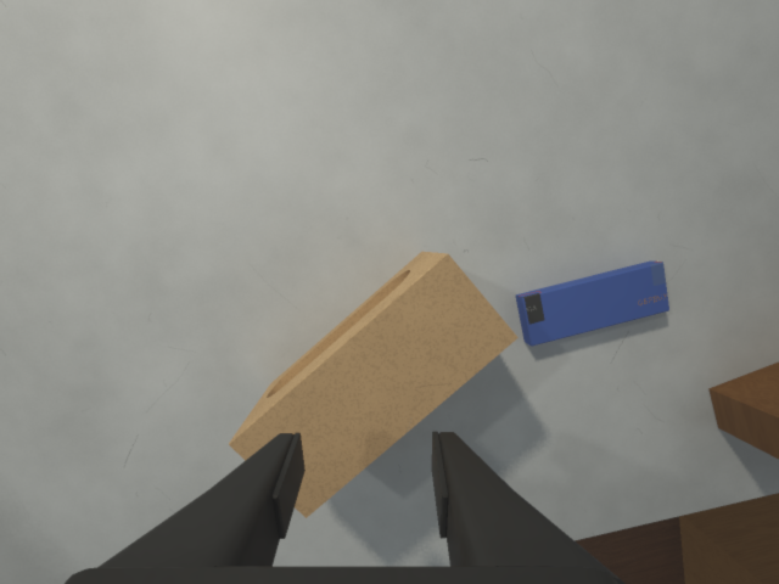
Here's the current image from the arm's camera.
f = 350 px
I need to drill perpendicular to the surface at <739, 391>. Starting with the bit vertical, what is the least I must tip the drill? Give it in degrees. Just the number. 90
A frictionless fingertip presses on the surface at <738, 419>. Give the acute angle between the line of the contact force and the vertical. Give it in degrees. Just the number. 90
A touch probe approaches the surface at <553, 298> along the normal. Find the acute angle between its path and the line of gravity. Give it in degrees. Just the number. 1
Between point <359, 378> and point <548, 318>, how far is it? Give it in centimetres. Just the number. 12.4
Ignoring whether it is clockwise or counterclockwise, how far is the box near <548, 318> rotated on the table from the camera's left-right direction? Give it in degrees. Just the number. 14
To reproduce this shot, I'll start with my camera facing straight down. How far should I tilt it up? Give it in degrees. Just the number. 8
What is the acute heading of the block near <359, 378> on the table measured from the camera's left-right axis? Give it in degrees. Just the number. 41
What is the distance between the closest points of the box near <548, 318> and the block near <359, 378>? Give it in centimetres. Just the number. 2.7
